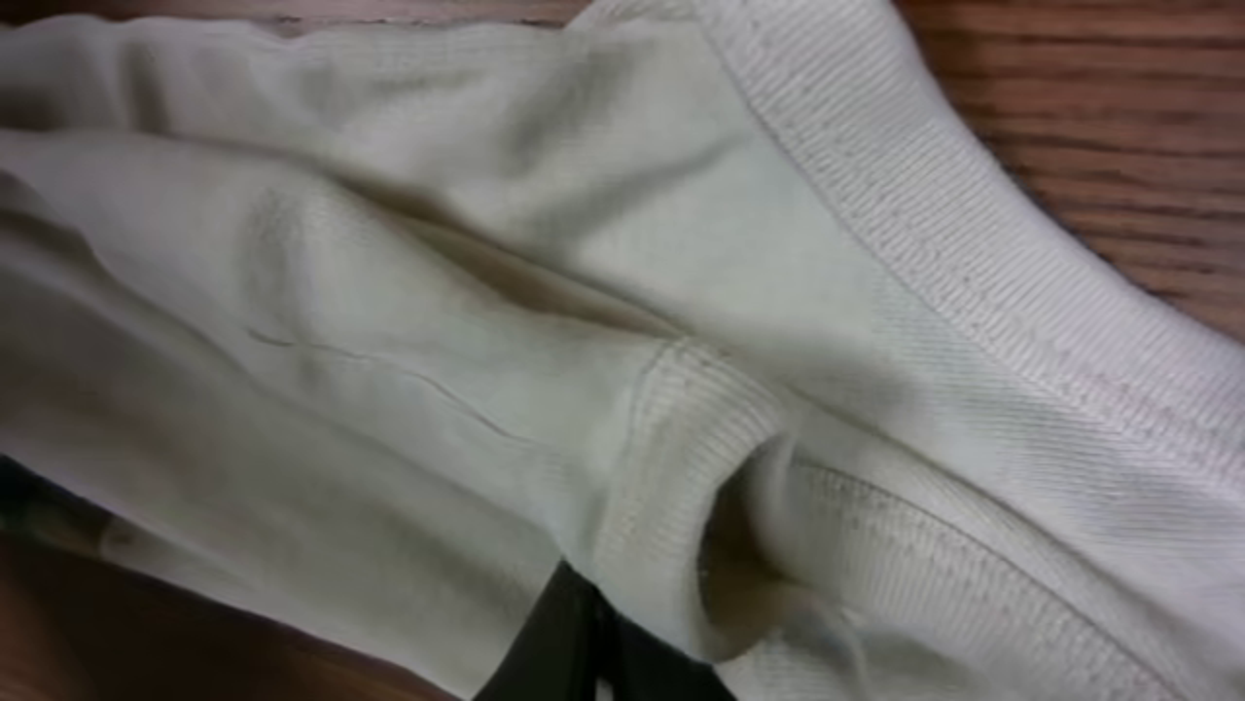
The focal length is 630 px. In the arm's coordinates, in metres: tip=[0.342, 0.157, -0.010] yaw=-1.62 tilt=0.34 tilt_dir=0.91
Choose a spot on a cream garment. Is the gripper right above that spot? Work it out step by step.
Cream garment: pixel (395, 250)
Where the gripper would land: (619, 571)
Error right in the image ≈ -0.034 m
Error up in the image ≈ 0.048 m
Image right, in the arm's axes = (cos(yaw), sin(yaw)) = (cos(-1.62), sin(-1.62)) = (-0.049, -0.999)
Image up, in the arm's axes = (-sin(yaw), cos(yaw)) = (0.999, -0.049)
Move = error right × image right + error up × image up = -0.034 × (-0.049, -0.999) + 0.048 × (0.999, -0.049) = (0.050, 0.032) m
Goal = tip + move = (0.342, 0.157) + (0.050, 0.032) = (0.392, 0.189) m
Distance to move = √(0.050² + 0.032²) = 0.059 m
Lined up (within 0.02 m)? 0.059 ≥ 0.02, so no
